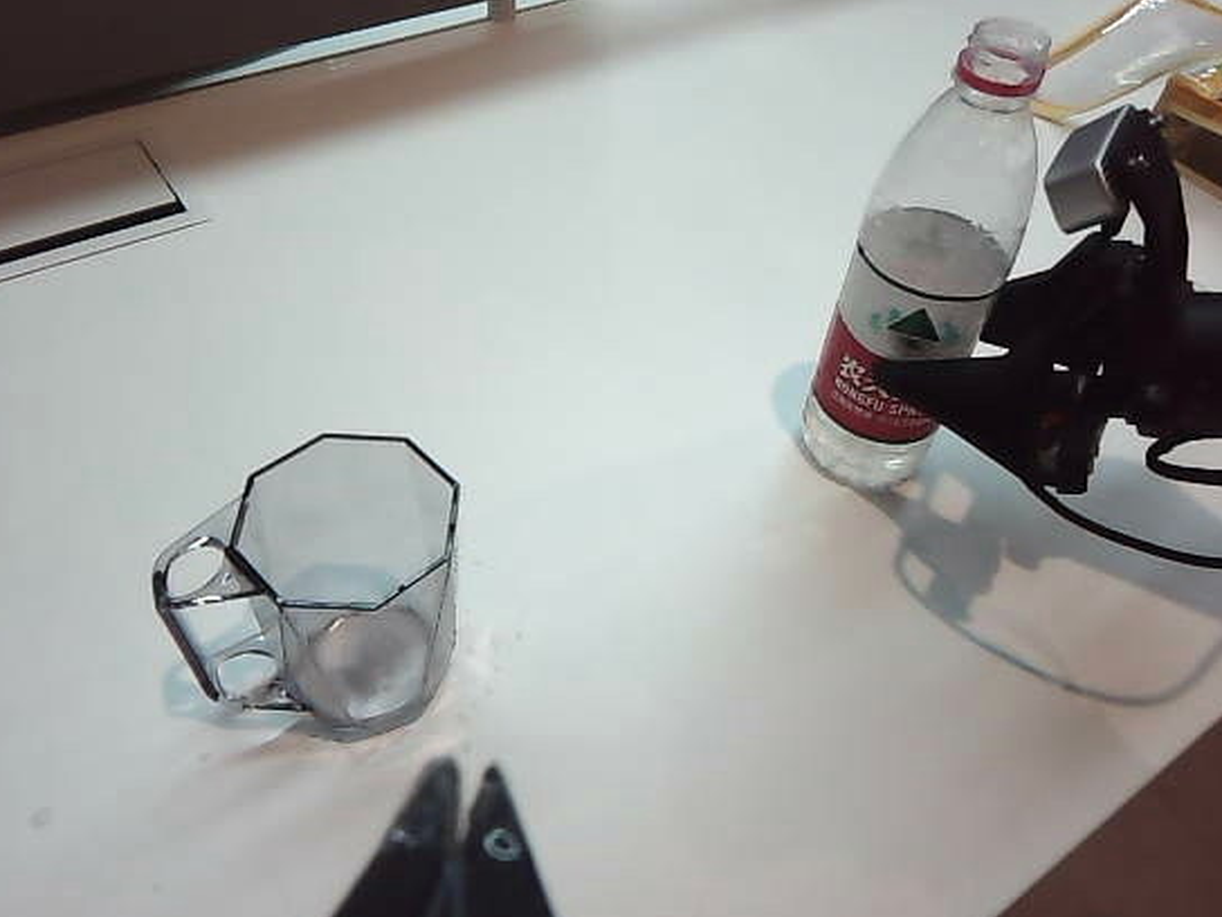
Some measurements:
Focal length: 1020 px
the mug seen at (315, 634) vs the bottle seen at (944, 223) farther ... the bottle
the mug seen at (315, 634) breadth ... 10.1 centimeters
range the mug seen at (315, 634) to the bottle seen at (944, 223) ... 28.2 centimeters
